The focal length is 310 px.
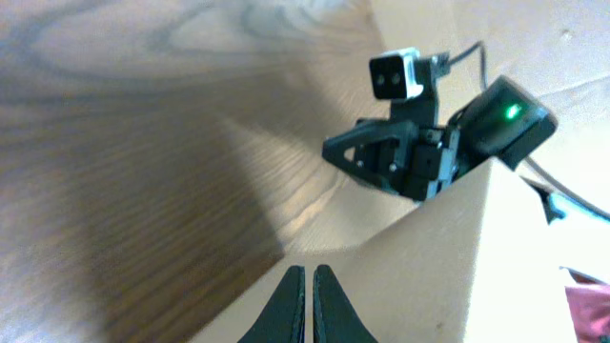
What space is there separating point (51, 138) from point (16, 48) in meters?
0.063

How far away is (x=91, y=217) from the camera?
21.2 cm

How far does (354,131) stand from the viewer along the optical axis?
0.848 ft

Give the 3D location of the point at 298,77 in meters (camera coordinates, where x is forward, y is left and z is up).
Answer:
(0.465, 0.013, 0.142)

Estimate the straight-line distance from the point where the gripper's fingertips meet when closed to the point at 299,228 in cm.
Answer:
29.0

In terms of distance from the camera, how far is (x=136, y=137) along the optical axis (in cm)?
25.1

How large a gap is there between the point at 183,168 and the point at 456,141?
0.239 metres

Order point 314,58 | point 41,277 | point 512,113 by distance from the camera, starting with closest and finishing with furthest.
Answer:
point 41,277
point 512,113
point 314,58

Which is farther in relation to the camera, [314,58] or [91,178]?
[314,58]

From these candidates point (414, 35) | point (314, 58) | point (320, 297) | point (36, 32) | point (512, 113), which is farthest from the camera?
point (414, 35)

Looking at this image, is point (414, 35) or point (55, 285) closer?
point (55, 285)

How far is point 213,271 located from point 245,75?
0.741ft

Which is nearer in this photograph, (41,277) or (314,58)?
(41,277)

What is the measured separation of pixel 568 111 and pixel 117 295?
2.883 ft

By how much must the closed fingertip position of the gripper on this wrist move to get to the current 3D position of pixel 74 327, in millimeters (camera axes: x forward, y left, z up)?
(96, 144, -63)

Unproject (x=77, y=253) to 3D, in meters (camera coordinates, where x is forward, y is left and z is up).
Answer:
(0.201, 0.151, -0.054)

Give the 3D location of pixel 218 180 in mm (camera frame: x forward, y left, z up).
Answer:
(305, 87, -8)

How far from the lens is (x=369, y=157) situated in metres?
0.277

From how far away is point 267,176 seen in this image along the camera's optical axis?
0.359 meters

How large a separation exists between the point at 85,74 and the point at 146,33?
7.6 centimetres

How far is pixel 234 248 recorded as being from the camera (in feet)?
0.986

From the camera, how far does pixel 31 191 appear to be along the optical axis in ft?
0.625

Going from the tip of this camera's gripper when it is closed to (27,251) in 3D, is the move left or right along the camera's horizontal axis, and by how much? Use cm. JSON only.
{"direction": "left", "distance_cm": 16.6}

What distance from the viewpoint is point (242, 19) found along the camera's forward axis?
394 millimetres

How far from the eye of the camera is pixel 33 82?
0.205 metres

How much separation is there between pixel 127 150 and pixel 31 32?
9.7 centimetres

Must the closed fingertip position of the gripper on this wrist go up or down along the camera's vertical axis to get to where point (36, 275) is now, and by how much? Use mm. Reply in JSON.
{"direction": "down", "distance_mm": 28}
